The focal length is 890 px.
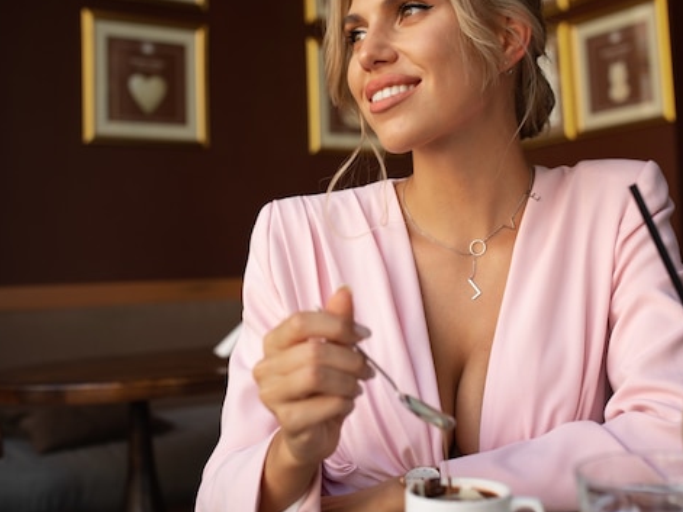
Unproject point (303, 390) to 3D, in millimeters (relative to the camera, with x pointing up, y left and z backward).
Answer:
(-136, 38, -904)

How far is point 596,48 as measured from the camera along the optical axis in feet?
16.1

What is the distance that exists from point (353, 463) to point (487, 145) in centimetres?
59

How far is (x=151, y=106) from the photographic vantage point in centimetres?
463

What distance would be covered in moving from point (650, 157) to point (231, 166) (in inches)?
88.5

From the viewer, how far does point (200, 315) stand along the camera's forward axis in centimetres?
461

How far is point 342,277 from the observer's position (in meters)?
1.41

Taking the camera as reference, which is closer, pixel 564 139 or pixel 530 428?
pixel 530 428

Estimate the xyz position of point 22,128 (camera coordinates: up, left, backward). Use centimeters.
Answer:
(60, 151, -426)

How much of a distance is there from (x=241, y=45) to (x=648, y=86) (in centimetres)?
221

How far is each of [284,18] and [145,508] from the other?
2935 millimetres

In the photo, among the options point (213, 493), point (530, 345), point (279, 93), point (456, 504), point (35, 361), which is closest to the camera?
point (456, 504)

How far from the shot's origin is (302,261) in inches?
55.6

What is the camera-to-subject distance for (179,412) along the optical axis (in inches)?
167

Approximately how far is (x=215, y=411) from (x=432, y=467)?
317cm

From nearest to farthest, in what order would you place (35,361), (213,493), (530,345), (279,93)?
(213,493)
(530,345)
(35,361)
(279,93)

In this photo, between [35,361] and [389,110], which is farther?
[35,361]

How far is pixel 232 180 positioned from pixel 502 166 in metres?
3.40

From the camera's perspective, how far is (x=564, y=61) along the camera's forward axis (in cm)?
508

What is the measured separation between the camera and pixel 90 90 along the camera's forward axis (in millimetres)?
4420

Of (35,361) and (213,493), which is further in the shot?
(35,361)

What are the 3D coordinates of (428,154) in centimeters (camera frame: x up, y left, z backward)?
(17, -15, -148)

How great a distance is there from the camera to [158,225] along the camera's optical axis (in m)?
4.61
